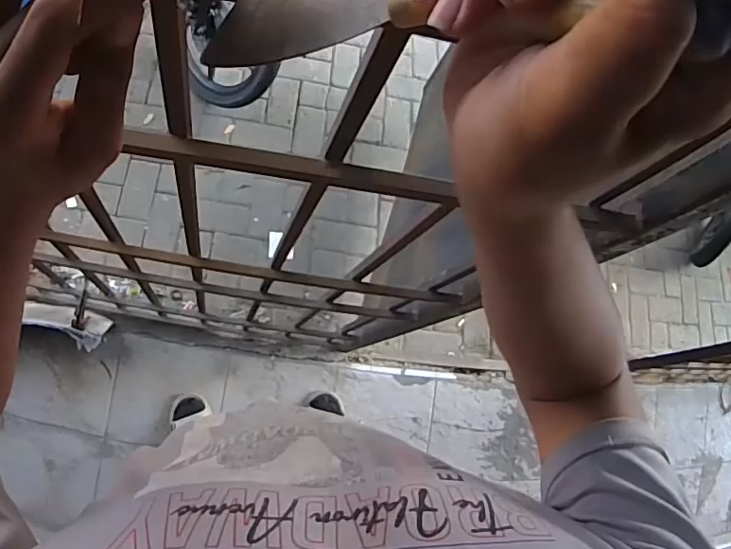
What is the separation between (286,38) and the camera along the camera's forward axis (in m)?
0.19

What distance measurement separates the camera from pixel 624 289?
2.05m

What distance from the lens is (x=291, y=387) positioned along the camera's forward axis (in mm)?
1511

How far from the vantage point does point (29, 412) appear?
1282mm

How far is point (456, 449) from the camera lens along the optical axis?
5.322ft

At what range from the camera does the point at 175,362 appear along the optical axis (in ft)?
4.74

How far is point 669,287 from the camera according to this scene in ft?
6.93

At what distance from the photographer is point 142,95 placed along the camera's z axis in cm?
175.7
